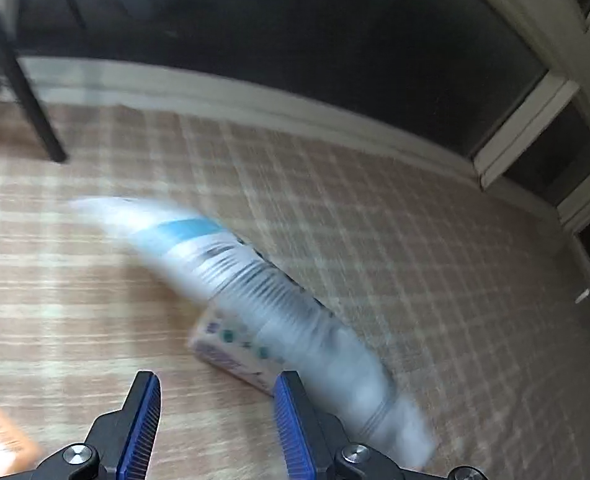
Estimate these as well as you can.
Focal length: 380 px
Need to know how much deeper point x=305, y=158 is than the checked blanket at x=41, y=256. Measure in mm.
241 mm

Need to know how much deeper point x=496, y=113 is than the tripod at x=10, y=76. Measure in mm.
476 mm

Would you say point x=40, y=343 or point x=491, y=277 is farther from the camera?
point x=491, y=277

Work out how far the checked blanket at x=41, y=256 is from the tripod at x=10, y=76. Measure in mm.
141 mm

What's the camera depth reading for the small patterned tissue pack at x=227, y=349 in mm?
226 mm

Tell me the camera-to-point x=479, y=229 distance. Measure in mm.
629 mm

